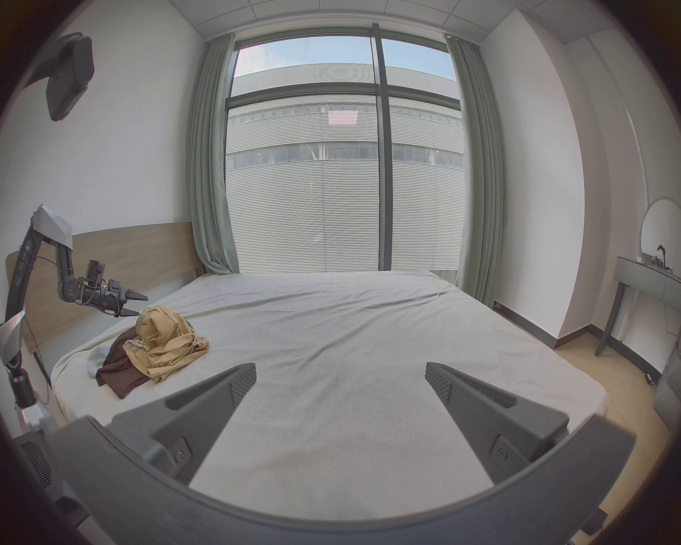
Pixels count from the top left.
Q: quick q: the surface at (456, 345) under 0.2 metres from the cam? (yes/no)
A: No
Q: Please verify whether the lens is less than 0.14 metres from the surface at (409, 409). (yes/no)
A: No
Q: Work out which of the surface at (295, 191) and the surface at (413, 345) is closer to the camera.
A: The surface at (413, 345)
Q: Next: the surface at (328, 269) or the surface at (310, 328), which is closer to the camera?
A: The surface at (310, 328)
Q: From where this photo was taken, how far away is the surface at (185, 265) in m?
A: 1.187 metres
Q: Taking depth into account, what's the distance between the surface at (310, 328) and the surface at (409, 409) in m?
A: 0.450 metres
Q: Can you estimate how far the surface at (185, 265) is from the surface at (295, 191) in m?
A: 1.092 metres
